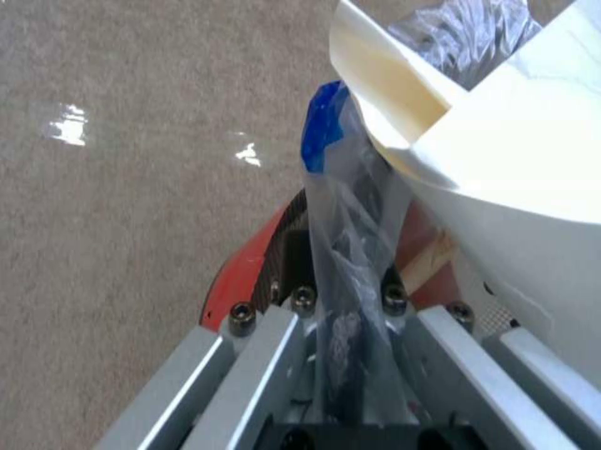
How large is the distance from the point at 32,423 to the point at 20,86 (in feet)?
0.966

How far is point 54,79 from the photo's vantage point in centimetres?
39.0

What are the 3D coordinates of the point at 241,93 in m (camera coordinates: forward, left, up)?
(0.497, 0.095, 0.159)

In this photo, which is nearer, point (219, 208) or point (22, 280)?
point (22, 280)

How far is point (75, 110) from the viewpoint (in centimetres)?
39.0

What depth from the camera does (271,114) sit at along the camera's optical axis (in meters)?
0.509

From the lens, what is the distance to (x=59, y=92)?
0.389m

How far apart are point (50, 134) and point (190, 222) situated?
0.181m

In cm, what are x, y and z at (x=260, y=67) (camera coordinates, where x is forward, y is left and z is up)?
(52.5, 6.9, 20.0)

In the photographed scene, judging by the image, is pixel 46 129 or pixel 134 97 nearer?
pixel 46 129

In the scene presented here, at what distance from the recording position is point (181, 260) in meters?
0.394

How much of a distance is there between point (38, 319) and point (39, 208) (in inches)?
3.76

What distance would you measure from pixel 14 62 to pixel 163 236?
0.790 ft

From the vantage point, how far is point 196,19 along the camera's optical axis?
50.0 centimetres

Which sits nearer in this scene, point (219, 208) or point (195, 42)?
point (219, 208)

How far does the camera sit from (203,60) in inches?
19.08

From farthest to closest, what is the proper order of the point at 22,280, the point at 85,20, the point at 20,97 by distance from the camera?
the point at 85,20
the point at 20,97
the point at 22,280

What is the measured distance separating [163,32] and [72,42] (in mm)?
118

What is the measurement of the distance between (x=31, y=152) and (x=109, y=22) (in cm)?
17.9

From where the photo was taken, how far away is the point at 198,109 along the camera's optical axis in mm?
459

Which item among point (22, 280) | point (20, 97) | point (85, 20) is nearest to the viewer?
point (22, 280)

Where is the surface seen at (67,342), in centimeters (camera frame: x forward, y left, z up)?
(32.7, 25.1, -9.6)

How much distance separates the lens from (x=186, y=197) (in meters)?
0.417
